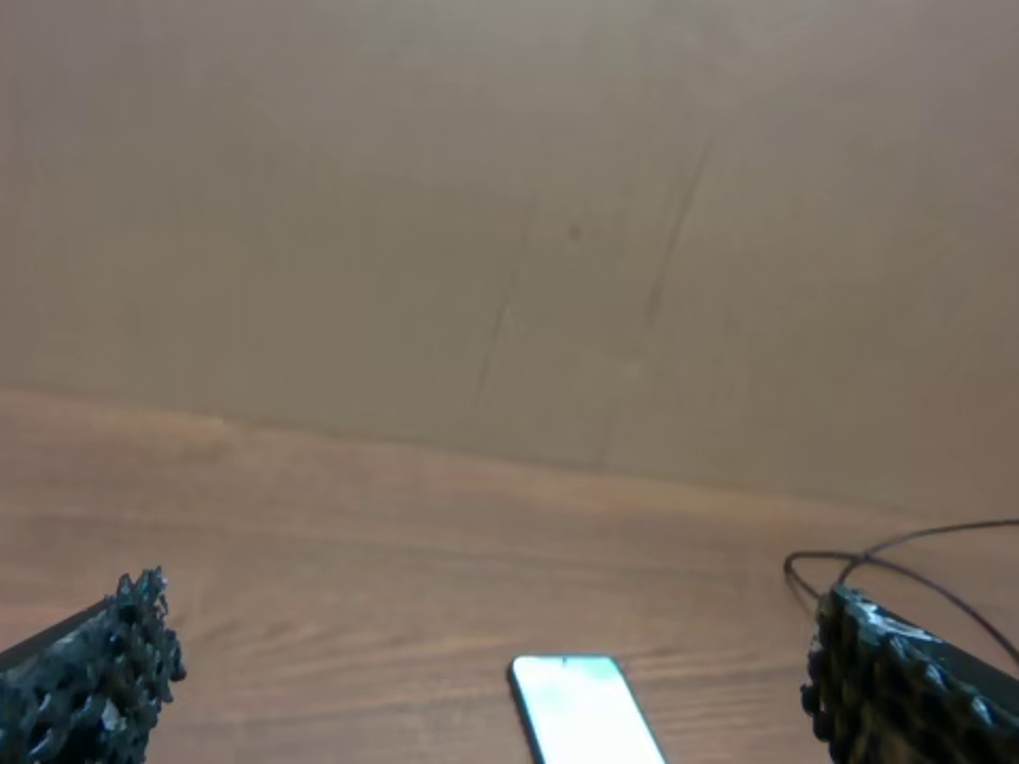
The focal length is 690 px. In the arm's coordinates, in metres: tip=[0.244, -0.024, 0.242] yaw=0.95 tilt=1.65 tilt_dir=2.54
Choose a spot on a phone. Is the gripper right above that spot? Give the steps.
Phone: pixel (586, 728)
Spot straight below the gripper: below the image
Offset right in the image ≈ 0.123 m
Offset up in the image ≈ 0.221 m
Image right, in the arm's axes = (cos(yaw), sin(yaw)) = (cos(0.95), sin(0.95)) = (0.582, 0.813)
Image up, in the arm's axes = (-sin(yaw), cos(yaw)) = (-0.813, 0.582)
Move = offset right * image right + offset up * image up = 0.123 * (0.582, 0.813) + 0.221 * (-0.813, 0.582) = (-0.108, 0.229) m
Goal = tip + move = (0.244, -0.024) + (-0.108, 0.229) = (0.136, 0.205) m
Distance to move = sqrt((-0.108)^2 + 0.229^2) = 0.253 m
Lined up (within 0.02 m)? 0.253 >= 0.02, so no
